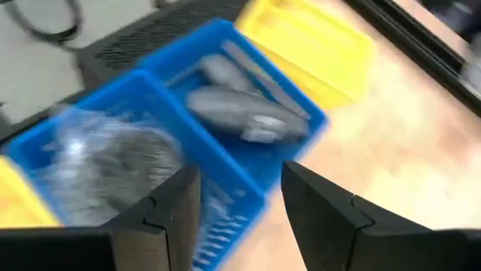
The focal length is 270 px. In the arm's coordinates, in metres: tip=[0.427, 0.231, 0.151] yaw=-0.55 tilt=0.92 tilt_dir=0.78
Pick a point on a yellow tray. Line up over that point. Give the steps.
Yellow tray: at (319, 50)
Where the gripper would land: (174, 229)
Gap right in the image ≈ 0.180 m
Gap up in the image ≈ 0.239 m
Image right, in the arm's axes = (cos(yaw), sin(yaw)) = (cos(-0.55), sin(-0.55)) = (0.853, -0.523)
Image up, in the arm's axes = (-sin(yaw), cos(yaw)) = (0.523, 0.853)
Move = gap right * image right + gap up * image up = 0.180 * (0.853, -0.523) + 0.239 * (0.523, 0.853) = (0.279, 0.110) m
Goal = tip + move = (0.427, 0.231) + (0.279, 0.110) = (0.706, 0.341) m
Length of the move = sqrt(0.279^2 + 0.110^2) = 0.300 m
Already lined up (within 0.02 m)? 0.300 >= 0.02, so no
